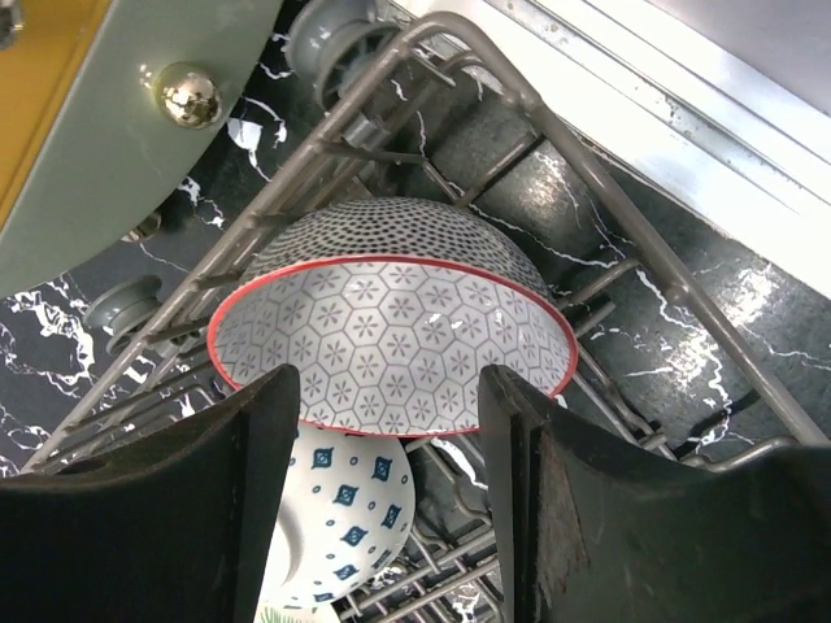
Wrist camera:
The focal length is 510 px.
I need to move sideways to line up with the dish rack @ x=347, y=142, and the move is 0.4 inches left.
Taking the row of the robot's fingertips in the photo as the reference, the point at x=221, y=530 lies below it.
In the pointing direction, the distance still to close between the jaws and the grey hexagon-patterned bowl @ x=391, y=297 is 2.3 inches.
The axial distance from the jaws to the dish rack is 1.6 inches.
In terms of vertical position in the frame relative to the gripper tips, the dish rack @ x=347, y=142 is further up.
